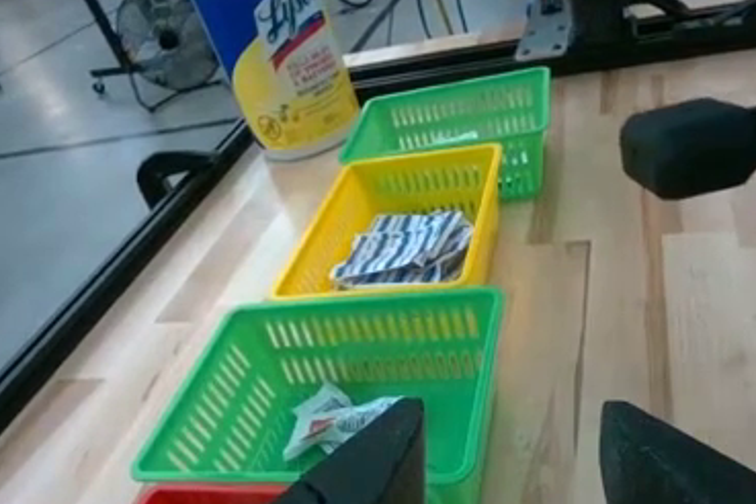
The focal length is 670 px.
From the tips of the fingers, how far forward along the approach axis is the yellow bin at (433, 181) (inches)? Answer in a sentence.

The along-axis distance from the fingertips to the yellow bin at (433, 181) works out to 14.6 inches.

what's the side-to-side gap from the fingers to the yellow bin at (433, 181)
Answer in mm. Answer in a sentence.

The off-center distance of the yellow bin at (433, 181) from the gripper centerline is 27 millimetres left.

